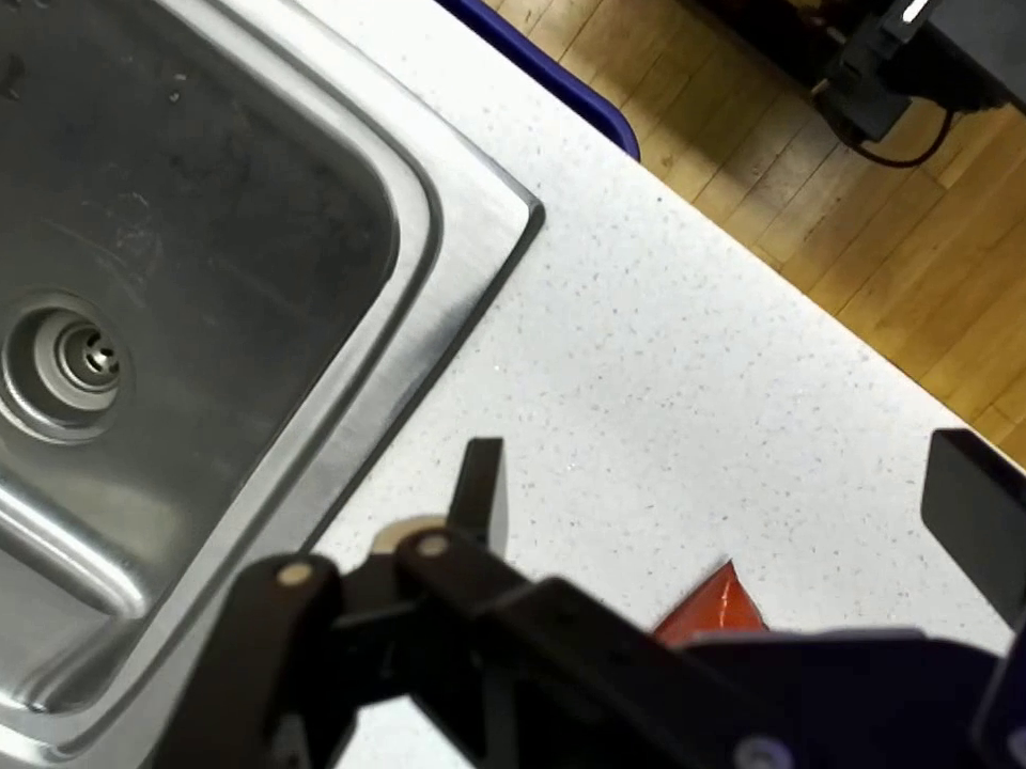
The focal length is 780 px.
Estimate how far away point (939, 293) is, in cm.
123.6
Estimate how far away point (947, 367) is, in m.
1.26
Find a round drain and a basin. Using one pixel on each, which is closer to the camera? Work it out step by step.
Round drain: pixel (56, 370), depth ≈ 59.6 cm
Basin: pixel (203, 238), depth ≈ 52.9 cm
Comparison: 52.9 < 59.6
Closer to the camera: basin
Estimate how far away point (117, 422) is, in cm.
57.7
